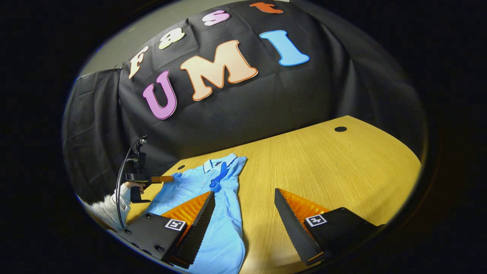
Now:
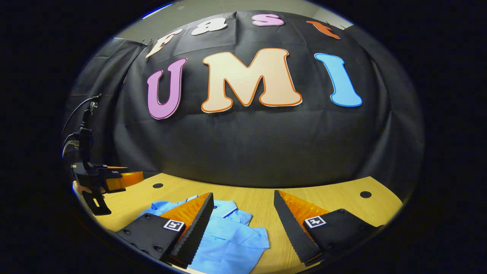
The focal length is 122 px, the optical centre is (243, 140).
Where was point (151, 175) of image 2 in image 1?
[174, 164]
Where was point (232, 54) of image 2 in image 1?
[199, 57]
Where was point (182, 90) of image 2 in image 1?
[174, 92]
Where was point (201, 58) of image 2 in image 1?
[178, 65]
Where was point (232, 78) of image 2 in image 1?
[205, 73]
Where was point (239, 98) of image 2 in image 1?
[215, 84]
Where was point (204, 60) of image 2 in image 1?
[181, 67]
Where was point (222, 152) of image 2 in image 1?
[218, 123]
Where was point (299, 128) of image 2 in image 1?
[263, 91]
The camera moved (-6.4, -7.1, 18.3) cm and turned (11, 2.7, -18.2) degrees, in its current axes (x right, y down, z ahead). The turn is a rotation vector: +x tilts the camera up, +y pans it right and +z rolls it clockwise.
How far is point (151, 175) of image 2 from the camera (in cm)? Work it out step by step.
Same point in image 1: (174, 164)
Lens distortion: too large to triangulate
Depth by eye ≈ 53.1 cm
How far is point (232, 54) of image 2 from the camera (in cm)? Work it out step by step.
Same point in image 1: (199, 57)
Lens distortion: too large to triangulate
Depth by eye ≈ 38.4 cm
